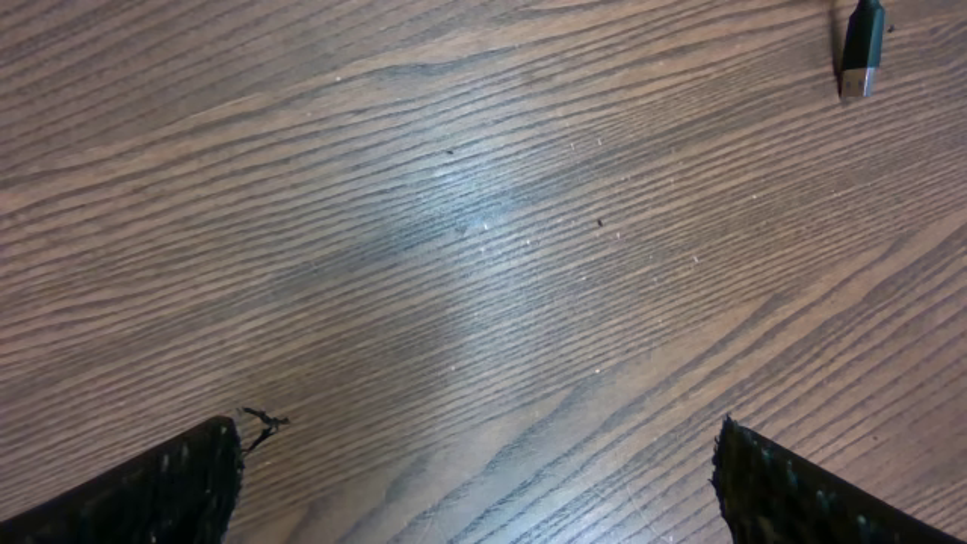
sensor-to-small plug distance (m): 0.23
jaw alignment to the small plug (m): right: 0.18, up: 0.08
